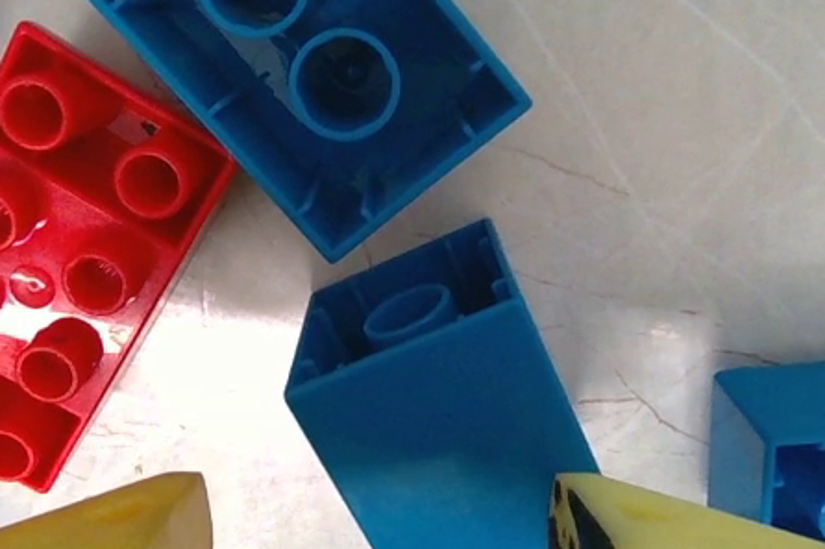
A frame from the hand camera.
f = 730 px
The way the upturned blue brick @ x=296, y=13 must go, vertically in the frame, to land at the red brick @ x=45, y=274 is down.
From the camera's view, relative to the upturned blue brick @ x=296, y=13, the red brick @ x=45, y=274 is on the left.
